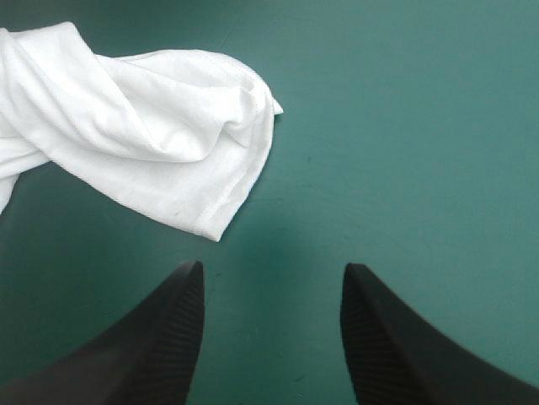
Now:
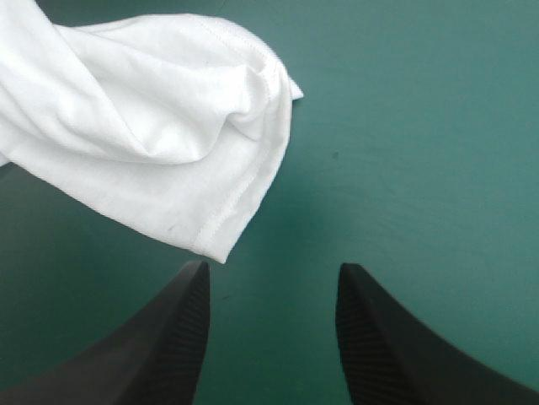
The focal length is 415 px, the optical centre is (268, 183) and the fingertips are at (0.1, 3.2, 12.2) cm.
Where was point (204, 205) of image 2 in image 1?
[203, 196]
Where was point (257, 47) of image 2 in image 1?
[248, 74]
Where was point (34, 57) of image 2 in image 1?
[78, 77]
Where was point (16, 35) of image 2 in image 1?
[64, 61]
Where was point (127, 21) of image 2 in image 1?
[150, 54]
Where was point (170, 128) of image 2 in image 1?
[180, 134]
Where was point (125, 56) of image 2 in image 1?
[148, 78]
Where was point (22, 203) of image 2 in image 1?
[56, 195]
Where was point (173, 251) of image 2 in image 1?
[177, 233]
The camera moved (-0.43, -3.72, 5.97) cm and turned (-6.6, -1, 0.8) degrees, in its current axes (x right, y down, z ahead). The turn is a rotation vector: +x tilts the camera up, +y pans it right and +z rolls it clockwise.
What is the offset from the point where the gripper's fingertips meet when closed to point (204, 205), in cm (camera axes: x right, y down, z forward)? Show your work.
Match in image 1: (203, 196)
Lens distortion: small
With the camera's turn undone = (203, 196) rotated by (6.6, 1, -0.8) degrees = (210, 149)
Disparity in y = 149 - 205 = -56 px
Pixels from centre = 149 - 183 = -34 px
Depth = (focal length * move down - pixels from centre * move ahead) / disparity = (415 * (-3.72) - (-34) * 5.97) / (-56) = (-1543.8 - (-202.98)) / (-56) = -1340.82 / (-56) = 23.9 cm
Right of the camera = (x - centre x) * depth / focal length = (204 - 268) * 23.9 / 415 = -3.7 cm
Down from the camera = (y - centre y) * depth / focal length = (205 - 183) * 23.9 / 415 = 1.3 cm
From the fingertips = (right, down, depth) - fingertips = (-3.7, 1.3, 23.9) - (0.1, 3.2, 12.2) = (-3.8, -1.9, 11.7) cm
Between the fingers? no
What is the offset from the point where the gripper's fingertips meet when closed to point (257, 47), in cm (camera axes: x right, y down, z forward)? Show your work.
Match in image 1: (248, 74)
Lens distortion: small
With the camera's turn undone = (248, 74) rotated by (6.6, 1, -0.8) degrees = (253, 21)
Disparity in y = 21 - 47 = -26 px
Pixels from centre = 21 - 183 = -162 px
Depth = (focal length * move down - pixels from centre * move ahead) / disparity = (415 * (-3.72) - (-162) * 5.97) / (-26) = (-1543.8 - (-967.14)) / (-26) = -576.66 / (-26) = 22.2 cm
Right of the camera = (x - centre x) * depth / focal length = (257 - 268) * 22.2 / 415 = -0.6 cm
Down from the camera = (y - centre y) * depth / focal length = (47 - 183) * 22.2 / 415 = -7.3 cm
From the fingertips = (right, down, depth) - fingertips = (-0.6, -7.3, 22.2) - (0.1, 3.2, 12.2) = (-0.7, -10.5, 10.0) cm
Between the fingers? no
